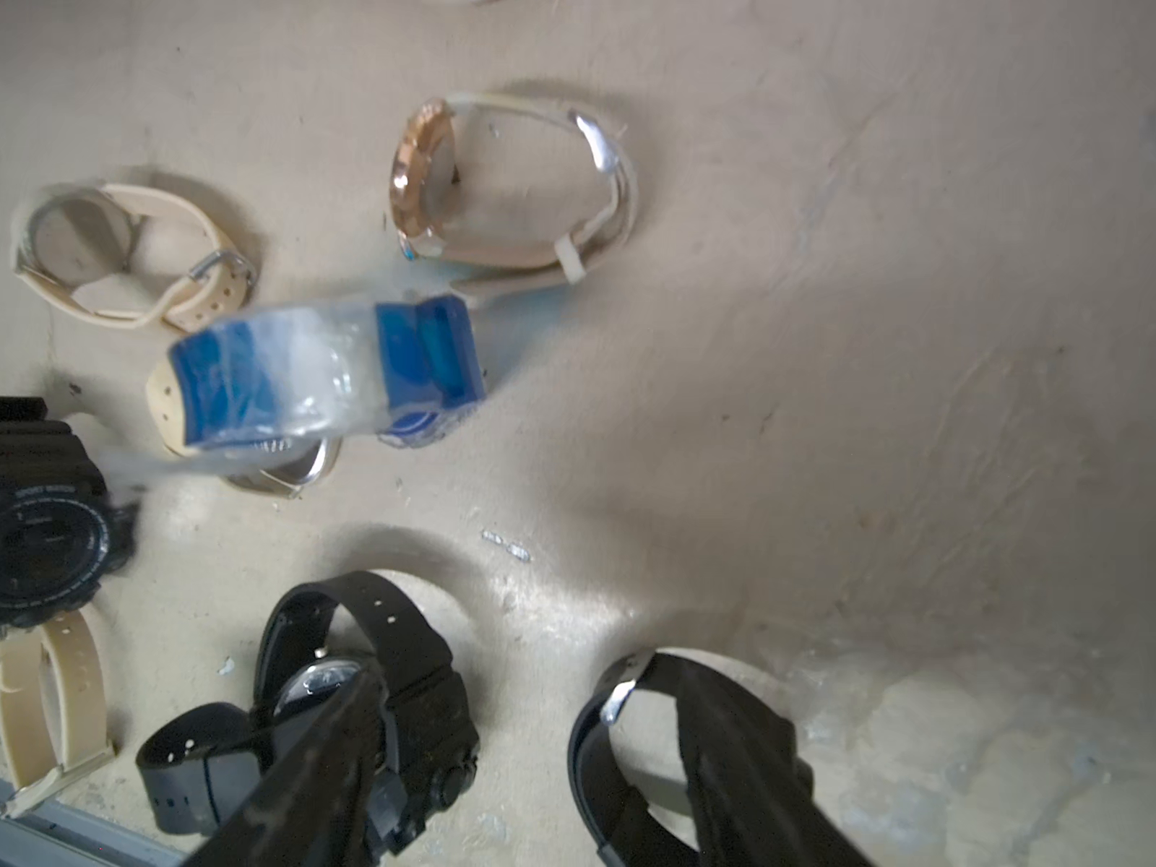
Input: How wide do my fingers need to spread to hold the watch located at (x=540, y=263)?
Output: 6.2cm.
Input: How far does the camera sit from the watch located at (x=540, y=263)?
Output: 13.3cm.
